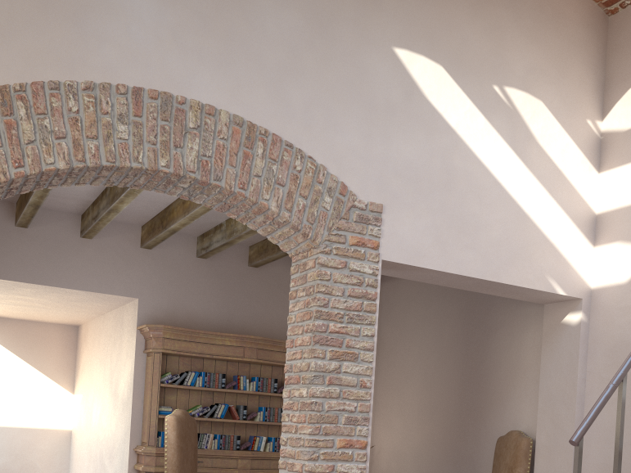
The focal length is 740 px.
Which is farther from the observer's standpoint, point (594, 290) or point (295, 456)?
point (594, 290)

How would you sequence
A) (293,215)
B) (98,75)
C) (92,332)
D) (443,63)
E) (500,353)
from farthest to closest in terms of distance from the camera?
(92,332) → (500,353) → (443,63) → (293,215) → (98,75)

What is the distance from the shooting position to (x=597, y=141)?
5.89 metres

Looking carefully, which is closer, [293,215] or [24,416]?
[293,215]

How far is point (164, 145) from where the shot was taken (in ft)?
13.9

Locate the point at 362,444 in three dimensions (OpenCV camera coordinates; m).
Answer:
(0.29, 1.26, 4.45)

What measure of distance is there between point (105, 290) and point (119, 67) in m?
3.05

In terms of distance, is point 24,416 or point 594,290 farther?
point 24,416

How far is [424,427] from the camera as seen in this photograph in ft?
23.2

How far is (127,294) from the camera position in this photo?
272 inches

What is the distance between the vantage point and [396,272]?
513 centimetres

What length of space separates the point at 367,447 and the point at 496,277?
5.09 feet

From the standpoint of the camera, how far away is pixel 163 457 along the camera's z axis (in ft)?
21.1

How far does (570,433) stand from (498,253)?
4.83 ft

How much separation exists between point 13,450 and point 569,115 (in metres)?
7.17

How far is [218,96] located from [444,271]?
1.78 m

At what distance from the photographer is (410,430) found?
23.8 feet

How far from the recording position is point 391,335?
790 cm

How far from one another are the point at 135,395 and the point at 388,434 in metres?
2.65

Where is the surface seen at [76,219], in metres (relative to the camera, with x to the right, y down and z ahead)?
(-2.11, -0.13, 6.84)

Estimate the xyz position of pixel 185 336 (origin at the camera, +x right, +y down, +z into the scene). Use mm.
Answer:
(-1186, 896, 6769)

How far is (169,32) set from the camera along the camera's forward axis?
4.40 meters

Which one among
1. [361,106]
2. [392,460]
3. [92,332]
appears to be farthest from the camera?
[92,332]
